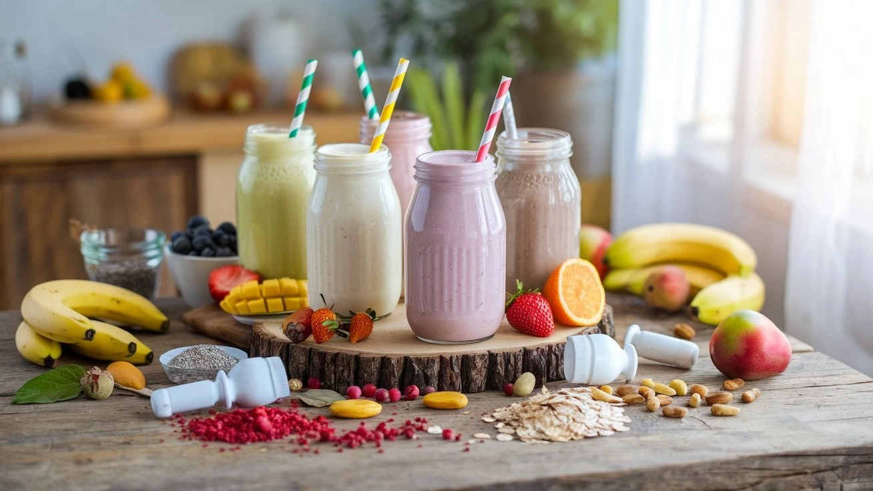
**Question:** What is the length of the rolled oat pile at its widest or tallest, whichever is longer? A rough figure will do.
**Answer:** 11 cm

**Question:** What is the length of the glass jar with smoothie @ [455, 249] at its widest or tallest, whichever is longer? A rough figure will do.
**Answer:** 15 cm

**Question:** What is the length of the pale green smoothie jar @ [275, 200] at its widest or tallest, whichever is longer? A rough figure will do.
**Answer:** 13 cm

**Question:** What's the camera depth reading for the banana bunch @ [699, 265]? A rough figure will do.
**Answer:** 140 cm

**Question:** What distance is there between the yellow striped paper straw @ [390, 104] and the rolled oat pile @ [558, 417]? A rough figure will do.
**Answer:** 28 cm

